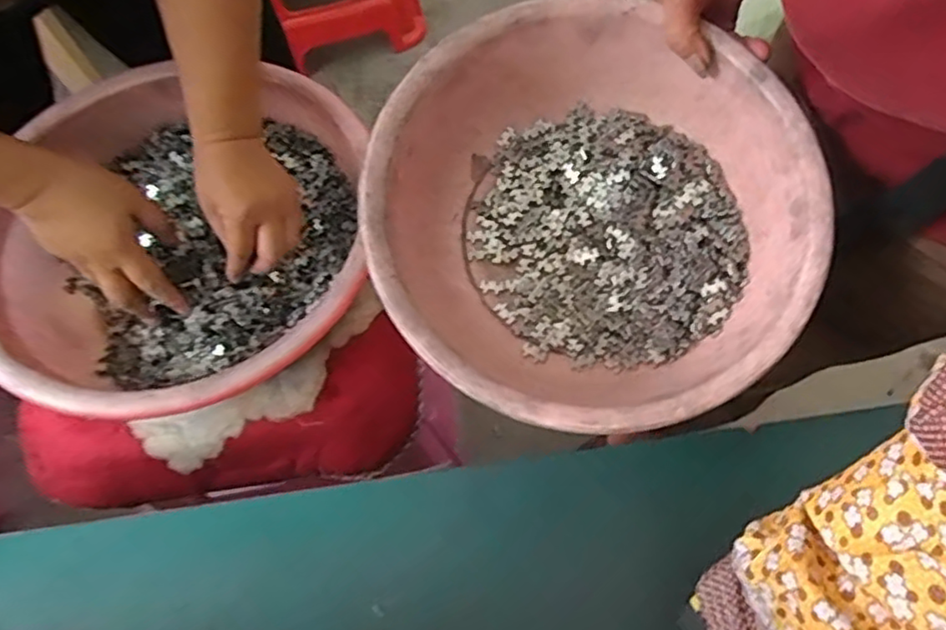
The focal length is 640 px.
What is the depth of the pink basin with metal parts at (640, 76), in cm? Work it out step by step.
Edges: (359, 215), (834, 215)
Actual size ≈ 33.6 cm
Size in the image = 834 - 359 = 475 px
Distance = focal length × actual size / size in the image = 640 × 33.6 / 475 = 45.3 cm
